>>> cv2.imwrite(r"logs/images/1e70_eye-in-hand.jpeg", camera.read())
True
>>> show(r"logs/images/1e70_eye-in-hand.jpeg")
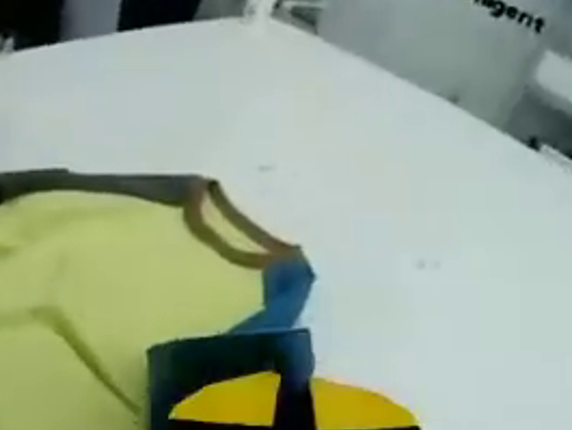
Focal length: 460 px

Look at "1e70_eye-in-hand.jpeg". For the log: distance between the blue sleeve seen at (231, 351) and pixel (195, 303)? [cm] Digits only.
25.3

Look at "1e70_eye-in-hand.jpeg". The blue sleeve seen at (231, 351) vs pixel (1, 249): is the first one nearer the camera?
Yep

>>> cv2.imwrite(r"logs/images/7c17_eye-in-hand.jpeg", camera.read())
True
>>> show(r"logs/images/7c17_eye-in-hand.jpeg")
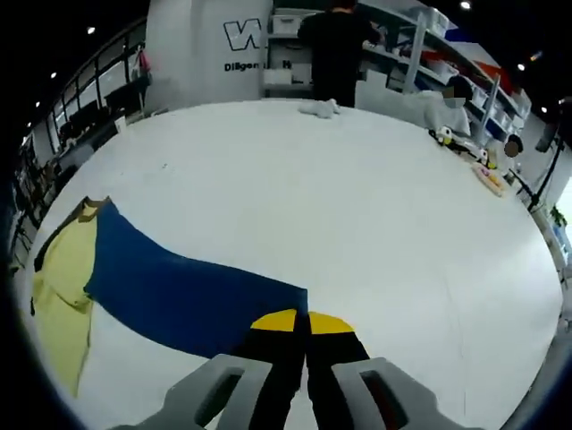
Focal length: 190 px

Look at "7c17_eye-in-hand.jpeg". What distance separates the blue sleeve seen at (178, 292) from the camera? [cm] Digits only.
15.7

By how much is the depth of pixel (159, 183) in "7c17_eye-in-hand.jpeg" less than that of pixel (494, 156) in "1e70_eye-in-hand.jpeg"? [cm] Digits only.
52.3

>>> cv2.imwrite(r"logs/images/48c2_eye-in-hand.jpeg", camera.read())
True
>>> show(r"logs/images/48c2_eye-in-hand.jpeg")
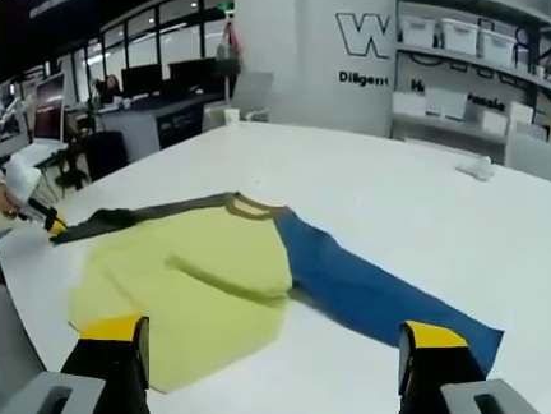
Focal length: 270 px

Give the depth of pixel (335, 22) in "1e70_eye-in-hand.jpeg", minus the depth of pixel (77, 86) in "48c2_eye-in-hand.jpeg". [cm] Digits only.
-204.8

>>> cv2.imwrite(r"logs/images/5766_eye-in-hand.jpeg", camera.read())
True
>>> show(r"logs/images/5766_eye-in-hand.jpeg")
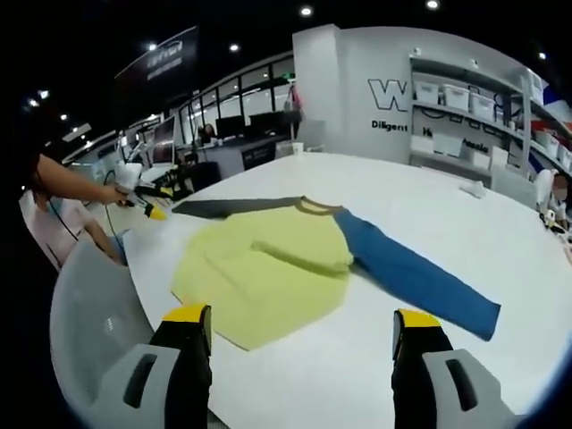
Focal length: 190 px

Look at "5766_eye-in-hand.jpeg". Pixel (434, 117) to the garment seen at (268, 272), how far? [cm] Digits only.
267.8

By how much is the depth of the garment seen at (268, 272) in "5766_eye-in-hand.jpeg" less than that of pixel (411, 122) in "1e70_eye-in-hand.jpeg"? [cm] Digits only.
51.0

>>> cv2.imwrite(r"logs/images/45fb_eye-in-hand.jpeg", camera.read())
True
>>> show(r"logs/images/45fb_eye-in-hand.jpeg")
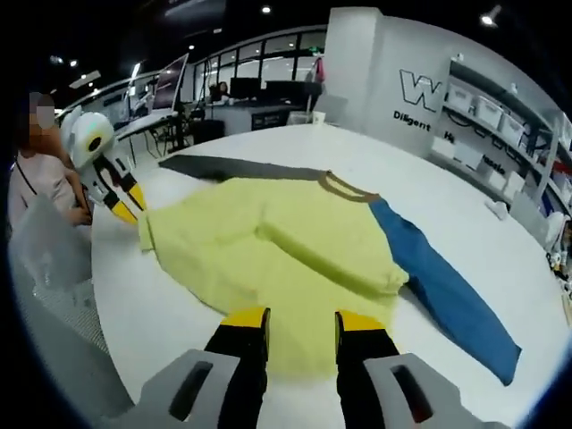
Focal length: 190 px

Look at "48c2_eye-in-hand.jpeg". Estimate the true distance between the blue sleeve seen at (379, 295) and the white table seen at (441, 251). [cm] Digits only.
17.8

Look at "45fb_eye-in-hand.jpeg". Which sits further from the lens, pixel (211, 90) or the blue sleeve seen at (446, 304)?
pixel (211, 90)

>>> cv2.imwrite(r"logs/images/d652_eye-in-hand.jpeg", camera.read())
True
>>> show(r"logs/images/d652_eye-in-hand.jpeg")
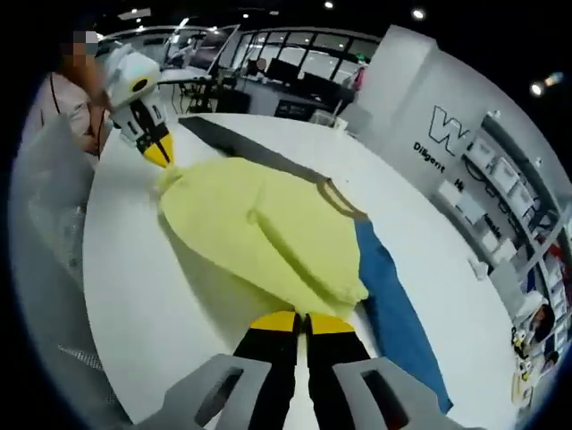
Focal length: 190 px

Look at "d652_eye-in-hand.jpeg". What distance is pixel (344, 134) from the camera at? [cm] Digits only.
100.8

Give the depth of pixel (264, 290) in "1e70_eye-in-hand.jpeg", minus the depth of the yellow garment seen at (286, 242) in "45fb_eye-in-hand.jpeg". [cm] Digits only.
18.1

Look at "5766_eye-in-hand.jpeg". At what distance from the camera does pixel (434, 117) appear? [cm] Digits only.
165.3

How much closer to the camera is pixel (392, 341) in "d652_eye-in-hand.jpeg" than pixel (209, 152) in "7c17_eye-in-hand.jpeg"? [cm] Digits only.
16.5

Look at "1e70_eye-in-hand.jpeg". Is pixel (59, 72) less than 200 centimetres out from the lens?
Yep

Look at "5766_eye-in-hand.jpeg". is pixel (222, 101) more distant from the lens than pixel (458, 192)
Yep

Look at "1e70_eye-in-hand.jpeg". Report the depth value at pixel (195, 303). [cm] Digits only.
37.7

